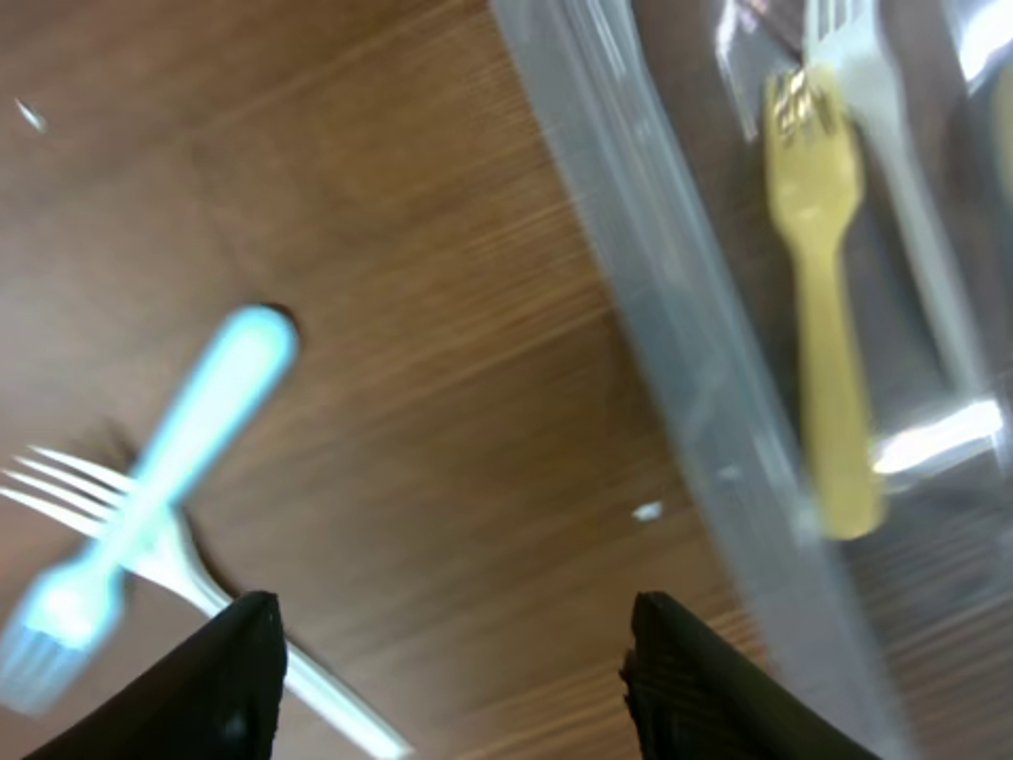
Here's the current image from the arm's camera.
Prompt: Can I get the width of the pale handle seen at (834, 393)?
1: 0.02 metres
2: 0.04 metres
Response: 1

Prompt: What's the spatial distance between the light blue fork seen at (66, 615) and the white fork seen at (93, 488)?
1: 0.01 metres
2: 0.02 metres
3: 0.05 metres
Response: 3

